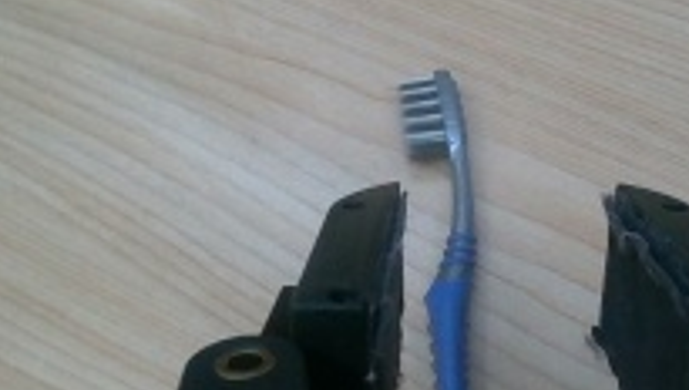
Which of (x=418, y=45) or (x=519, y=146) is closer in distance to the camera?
(x=519, y=146)

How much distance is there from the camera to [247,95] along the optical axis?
232mm

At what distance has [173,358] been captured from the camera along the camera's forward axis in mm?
189

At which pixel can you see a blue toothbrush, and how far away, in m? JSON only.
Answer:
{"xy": [452, 368], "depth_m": 0.171}

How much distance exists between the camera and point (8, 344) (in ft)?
0.65

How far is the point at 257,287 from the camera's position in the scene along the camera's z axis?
0.20 meters

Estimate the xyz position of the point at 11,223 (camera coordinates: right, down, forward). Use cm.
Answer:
(-9.3, 0.8, 21.7)

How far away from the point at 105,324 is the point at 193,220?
0.117 ft

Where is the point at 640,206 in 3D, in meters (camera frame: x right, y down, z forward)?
(0.041, 0.002, 0.096)

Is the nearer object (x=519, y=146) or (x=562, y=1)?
(x=519, y=146)

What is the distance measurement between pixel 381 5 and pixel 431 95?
0.160ft

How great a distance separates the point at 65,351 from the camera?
0.19 m

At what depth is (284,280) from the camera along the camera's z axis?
0.644ft

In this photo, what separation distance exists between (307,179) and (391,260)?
0.408 ft

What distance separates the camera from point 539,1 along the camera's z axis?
0.782ft

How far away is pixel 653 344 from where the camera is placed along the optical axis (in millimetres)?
84

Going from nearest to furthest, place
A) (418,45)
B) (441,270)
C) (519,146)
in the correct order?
(441,270) < (519,146) < (418,45)

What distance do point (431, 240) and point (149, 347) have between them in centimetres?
7.8
